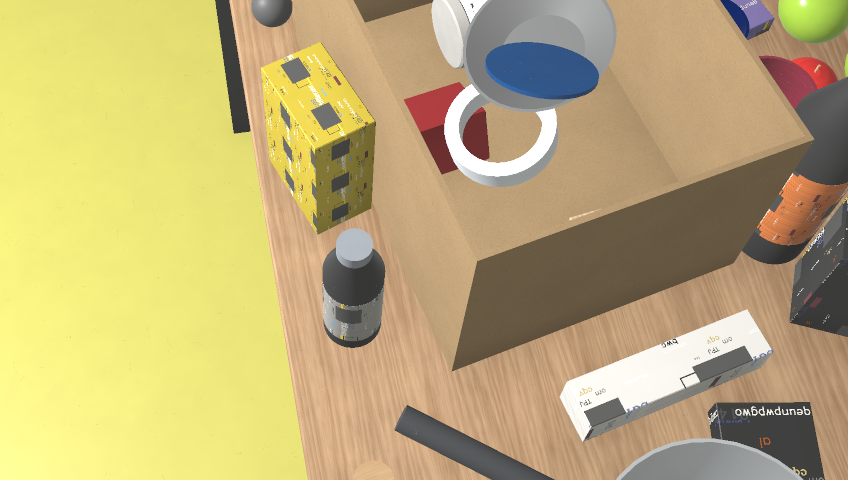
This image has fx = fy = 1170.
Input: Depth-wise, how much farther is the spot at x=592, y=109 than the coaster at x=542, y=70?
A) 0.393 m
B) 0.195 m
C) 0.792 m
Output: B
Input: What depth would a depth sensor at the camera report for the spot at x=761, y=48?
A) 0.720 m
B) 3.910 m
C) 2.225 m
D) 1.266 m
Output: D
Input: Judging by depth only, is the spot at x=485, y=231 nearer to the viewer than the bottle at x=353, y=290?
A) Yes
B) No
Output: B
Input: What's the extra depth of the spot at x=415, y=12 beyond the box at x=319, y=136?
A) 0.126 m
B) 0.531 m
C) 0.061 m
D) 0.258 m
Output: D
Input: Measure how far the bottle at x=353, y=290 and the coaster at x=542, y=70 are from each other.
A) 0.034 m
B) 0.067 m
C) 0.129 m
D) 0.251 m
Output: D
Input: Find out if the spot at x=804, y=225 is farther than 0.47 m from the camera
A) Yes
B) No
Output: A
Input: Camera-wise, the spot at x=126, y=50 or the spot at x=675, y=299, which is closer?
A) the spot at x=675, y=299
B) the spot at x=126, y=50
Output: A
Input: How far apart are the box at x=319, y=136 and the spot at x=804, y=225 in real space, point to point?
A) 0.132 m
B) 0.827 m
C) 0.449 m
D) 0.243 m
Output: C
